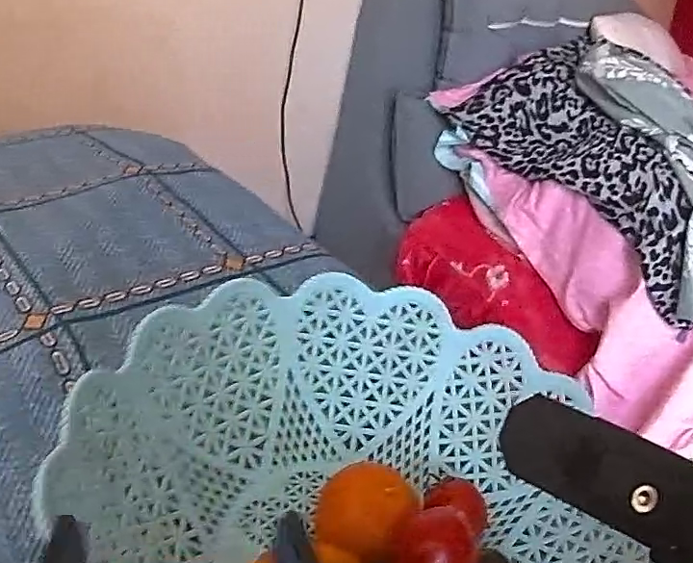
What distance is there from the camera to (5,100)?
3.159 feet

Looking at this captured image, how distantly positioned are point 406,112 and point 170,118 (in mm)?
570

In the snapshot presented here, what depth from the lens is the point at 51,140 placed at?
1.483 ft

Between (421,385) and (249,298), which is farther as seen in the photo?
(421,385)

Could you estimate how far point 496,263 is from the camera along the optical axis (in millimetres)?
1362

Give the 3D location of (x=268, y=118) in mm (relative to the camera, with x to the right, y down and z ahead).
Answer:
(-179, -411, 1448)

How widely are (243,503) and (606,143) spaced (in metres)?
1.264

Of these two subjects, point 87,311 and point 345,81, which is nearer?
point 87,311

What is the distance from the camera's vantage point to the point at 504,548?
0.222 meters

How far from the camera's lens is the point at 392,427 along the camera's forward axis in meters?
0.257

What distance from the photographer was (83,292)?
0.287m

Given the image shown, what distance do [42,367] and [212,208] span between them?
0.613 feet

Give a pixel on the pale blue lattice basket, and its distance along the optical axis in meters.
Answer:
(243,378), 0.236 meters

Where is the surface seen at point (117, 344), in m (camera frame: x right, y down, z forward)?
(-0.109, 0.029, 0.266)

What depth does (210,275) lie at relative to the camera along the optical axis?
333 mm

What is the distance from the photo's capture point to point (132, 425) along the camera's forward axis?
0.187m

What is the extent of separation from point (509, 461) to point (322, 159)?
157.0 centimetres

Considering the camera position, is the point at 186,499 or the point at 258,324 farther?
the point at 258,324
